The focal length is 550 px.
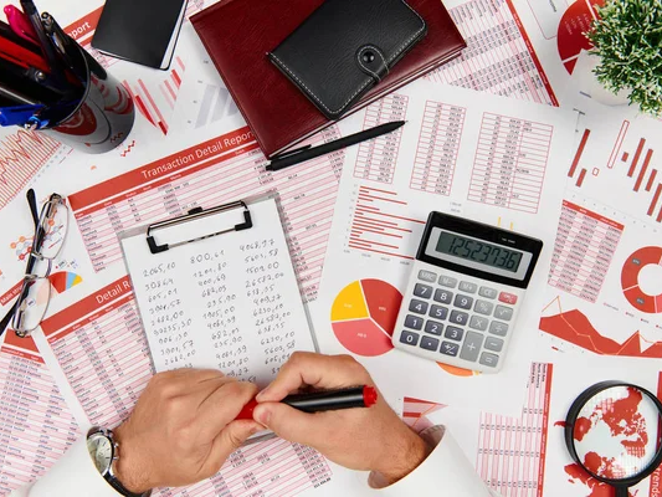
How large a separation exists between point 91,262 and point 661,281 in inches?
33.3

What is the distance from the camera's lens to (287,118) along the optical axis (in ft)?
2.59

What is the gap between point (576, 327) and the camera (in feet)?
2.68

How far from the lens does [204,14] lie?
78 cm

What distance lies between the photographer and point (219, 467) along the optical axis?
75cm

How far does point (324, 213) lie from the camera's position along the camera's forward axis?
2.69ft

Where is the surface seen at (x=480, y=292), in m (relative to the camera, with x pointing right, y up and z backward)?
(0.21, -0.06, -0.79)

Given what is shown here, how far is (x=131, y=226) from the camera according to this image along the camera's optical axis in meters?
0.81

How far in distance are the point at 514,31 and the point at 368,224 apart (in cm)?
36

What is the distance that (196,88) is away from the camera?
2.69 feet

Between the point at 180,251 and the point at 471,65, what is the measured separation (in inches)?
20.3

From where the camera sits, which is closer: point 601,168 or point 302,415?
point 302,415

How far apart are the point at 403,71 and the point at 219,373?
20.0 inches

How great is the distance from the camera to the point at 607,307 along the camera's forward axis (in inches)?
32.2

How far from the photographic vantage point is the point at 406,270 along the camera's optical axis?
0.82 meters

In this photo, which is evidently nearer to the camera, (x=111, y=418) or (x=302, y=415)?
(x=302, y=415)

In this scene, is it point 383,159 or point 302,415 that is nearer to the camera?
point 302,415

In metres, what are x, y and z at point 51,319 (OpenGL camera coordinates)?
(-0.41, -0.11, -0.81)

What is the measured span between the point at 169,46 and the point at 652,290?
0.80 meters

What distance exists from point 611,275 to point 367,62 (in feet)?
1.56

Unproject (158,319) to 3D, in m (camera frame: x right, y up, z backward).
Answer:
(-0.25, -0.11, -0.81)
